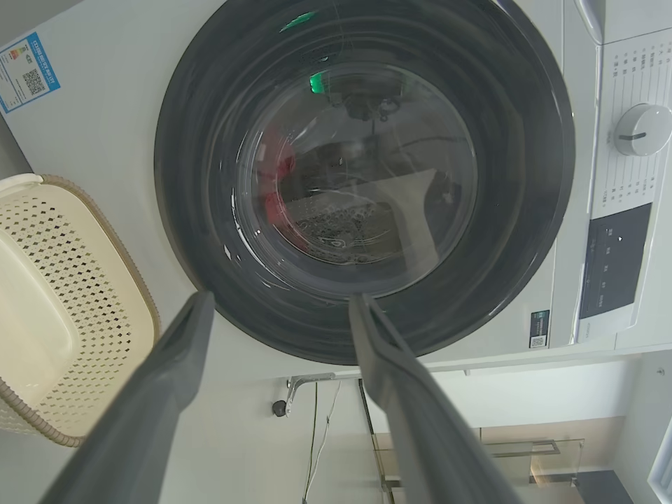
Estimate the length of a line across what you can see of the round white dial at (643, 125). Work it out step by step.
Physical size: about 5.4 cm
Edge pixels: (641, 156), (645, 103)
Apparent size = sqrt((645 - 641)^2 + (156 - 103)^2) = 53 px
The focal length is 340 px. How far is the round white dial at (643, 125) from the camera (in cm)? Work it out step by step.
Depth = focal length * physical size / apparent size = 340 * 5.4 / 53 = 34.6 cm
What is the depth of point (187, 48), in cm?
34.6
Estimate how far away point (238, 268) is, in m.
0.472
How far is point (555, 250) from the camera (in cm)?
41.8
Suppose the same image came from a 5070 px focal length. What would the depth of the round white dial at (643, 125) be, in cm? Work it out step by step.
Depth = focal length * physical size / apparent size = 5070 * 5.4 / 53 = 516.6 cm
